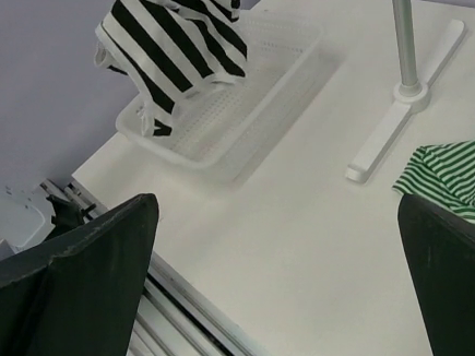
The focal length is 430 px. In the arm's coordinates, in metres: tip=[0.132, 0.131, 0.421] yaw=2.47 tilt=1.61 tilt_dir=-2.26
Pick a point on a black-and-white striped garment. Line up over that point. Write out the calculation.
Black-and-white striped garment: pixel (169, 35)
Where the gripper would land: below the image
Gap right in the image ≈ -0.181 m
Gap up in the image ≈ 0.371 m
Image right, in the arm's axes = (cos(yaw), sin(yaw)) = (cos(2.47), sin(2.47)) = (-0.783, 0.622)
Image up, in the arm's axes = (-sin(yaw), cos(yaw)) = (-0.622, -0.783)
Move = gap right × image right + gap up × image up = -0.181 × (-0.783, 0.622) + 0.371 × (-0.622, -0.783) = (-0.089, -0.403) m
New position = tip + move = (0.132, 0.131) + (-0.089, -0.403) = (0.043, -0.272) m
Distance to move = √((-0.089)² + (-0.403)²) = 0.413 m
Lined up to begin with (within 0.02 m)? 0.413 ≥ 0.02, so no
